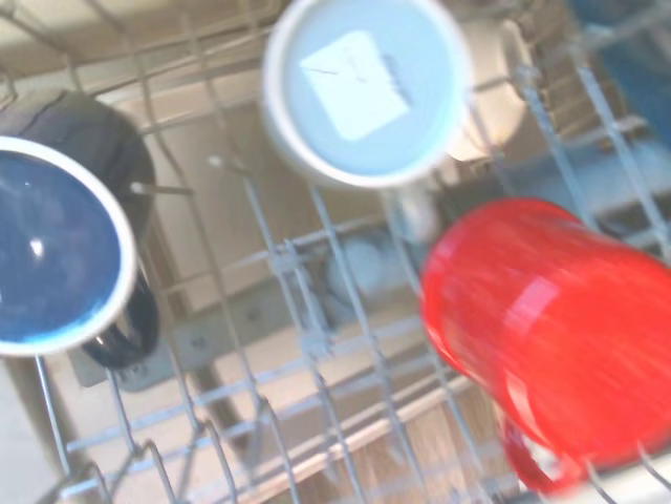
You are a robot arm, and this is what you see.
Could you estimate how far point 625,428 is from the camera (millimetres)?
232 millimetres
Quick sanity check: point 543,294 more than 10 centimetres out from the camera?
yes
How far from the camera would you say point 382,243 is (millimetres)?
353 millimetres
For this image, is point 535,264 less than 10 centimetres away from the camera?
no
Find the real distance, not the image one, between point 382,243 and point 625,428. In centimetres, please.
16.2 centimetres
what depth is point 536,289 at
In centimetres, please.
23.2 centimetres
